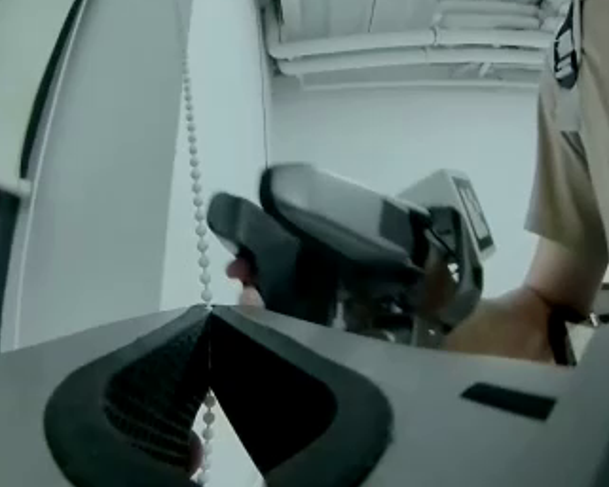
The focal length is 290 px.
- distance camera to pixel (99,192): 255 mm
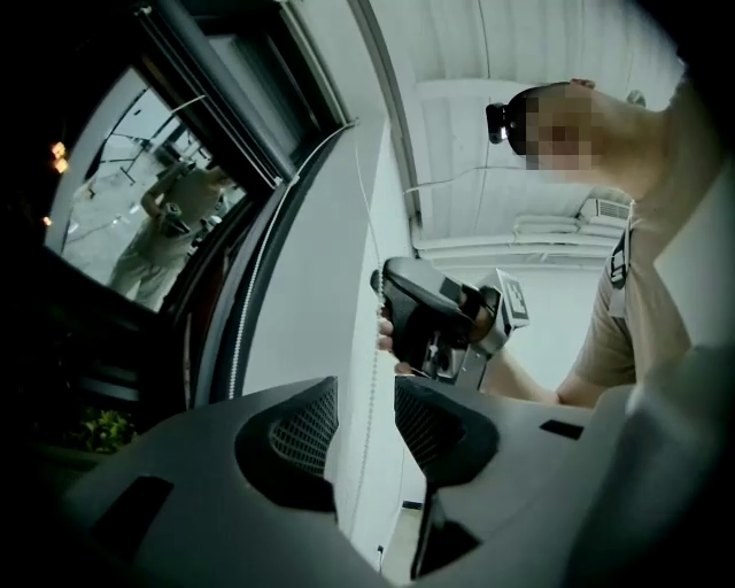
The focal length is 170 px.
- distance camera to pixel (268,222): 401 mm
